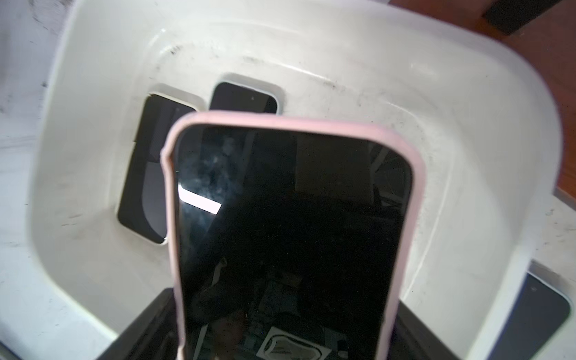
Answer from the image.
d(the spot at pixel 69,329, the box seen at 339,71):
17.6 inches
camera range to the box seen at 339,71:
8.3 inches
spatial distance the spot at pixel 138,111 to the spot at pixel 505,251:
13.5 inches
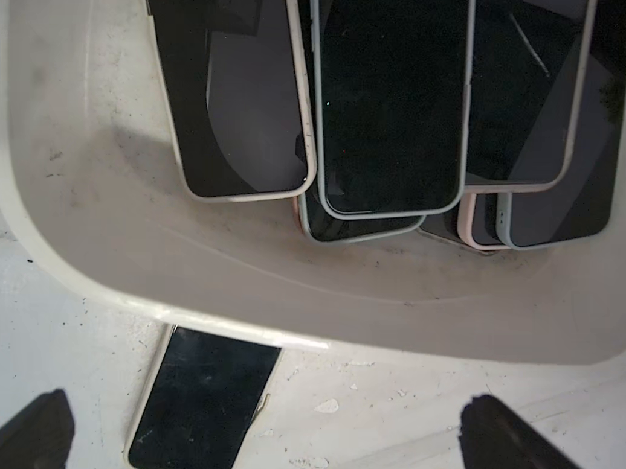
d(the uppermost phone seen at 391,37, the spot at pixel 112,361):
9.3 inches
camera range to the uppermost phone seen at 391,37:
7.4 inches
spatial distance the spot at pixel 114,438 to the spot at pixel 200,63:
9.1 inches
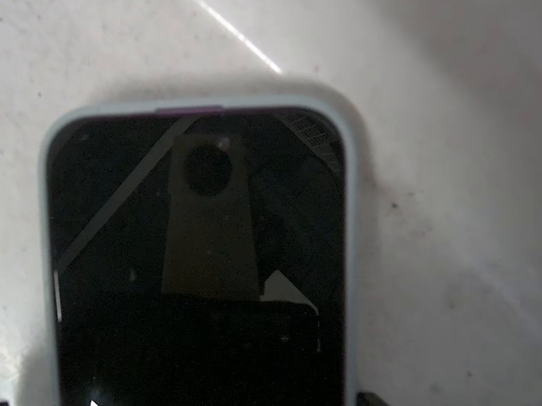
d(the spot at pixel 345,400, the spot at pixel 286,56):
3.0 inches
camera range to the spot at pixel 345,400:
3.5 inches
spatial distance the spot at pixel 493,129 to the spot at pixel 33,179:
4.4 inches
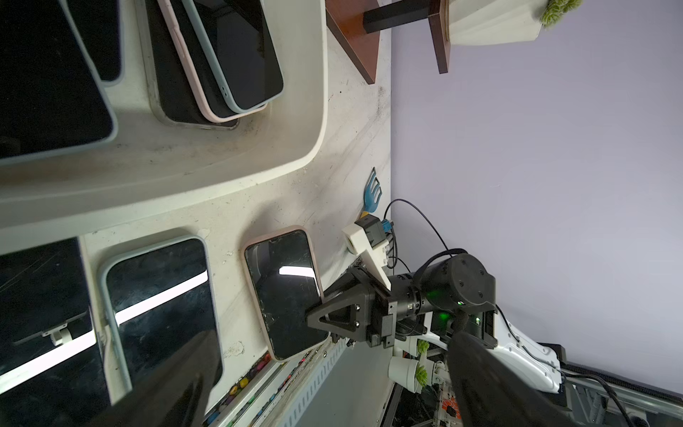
d(the pink-cased phone seen at 284,291, the spot at pixel 146,257):
5.6 inches
camera range to the spot at pixel 146,257:
7.1 inches
spatial distance the spot at pixel 443,325 to the spot at pixel 608,37:
23.7 inches
